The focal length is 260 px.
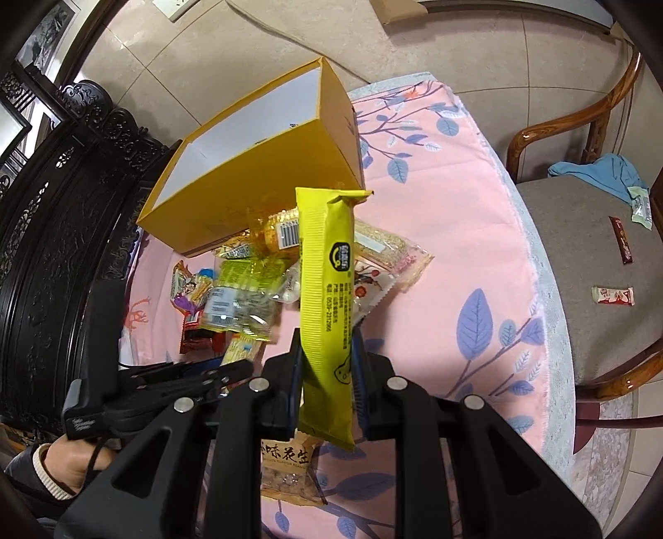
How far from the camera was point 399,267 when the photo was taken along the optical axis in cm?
21.8

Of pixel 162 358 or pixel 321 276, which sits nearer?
pixel 321 276

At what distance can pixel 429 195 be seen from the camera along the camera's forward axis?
246mm

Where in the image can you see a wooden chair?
(580, 232)

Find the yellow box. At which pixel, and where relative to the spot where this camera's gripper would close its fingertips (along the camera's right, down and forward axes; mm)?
(257, 166), offset (-72, -139, 99)

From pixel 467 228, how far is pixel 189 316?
34.2cm

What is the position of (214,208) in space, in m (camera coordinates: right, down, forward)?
(-0.140, -0.077, 0.284)

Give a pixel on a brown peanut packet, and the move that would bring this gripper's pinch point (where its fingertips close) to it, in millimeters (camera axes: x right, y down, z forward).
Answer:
(286, 468), offset (-36, 126, 33)

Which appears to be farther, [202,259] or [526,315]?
[202,259]

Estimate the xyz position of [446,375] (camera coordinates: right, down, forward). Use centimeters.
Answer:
(9.1, 8.1, 17.1)

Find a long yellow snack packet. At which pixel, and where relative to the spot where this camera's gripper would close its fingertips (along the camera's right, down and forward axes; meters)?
[327,290], offset (-0.002, -0.029, -0.028)

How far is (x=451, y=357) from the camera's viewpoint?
17.5 centimetres

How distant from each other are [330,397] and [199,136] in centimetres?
51.3

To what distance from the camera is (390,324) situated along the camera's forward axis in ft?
0.689

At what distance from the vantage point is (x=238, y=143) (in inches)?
17.05

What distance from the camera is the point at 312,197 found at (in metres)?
0.103

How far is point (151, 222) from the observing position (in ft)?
0.991

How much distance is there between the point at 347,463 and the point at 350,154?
0.983ft

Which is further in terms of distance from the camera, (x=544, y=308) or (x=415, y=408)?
(x=544, y=308)

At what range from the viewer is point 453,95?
292mm
